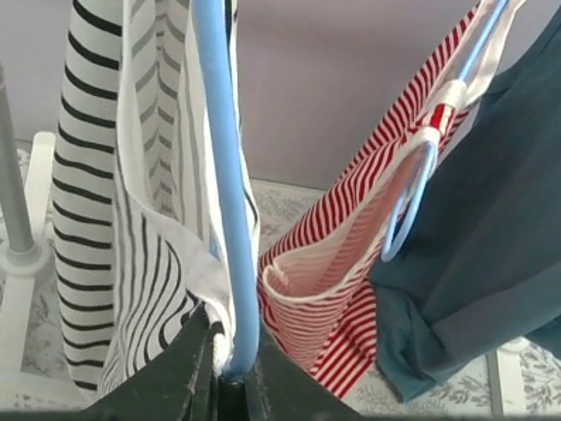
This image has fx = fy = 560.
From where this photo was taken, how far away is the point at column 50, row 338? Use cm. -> 55.1cm
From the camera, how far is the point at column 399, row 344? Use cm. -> 61.9cm
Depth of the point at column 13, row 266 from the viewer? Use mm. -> 563mm
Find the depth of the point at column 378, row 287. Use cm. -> 65.9cm
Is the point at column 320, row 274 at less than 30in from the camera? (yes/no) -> yes
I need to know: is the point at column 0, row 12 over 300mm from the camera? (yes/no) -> yes
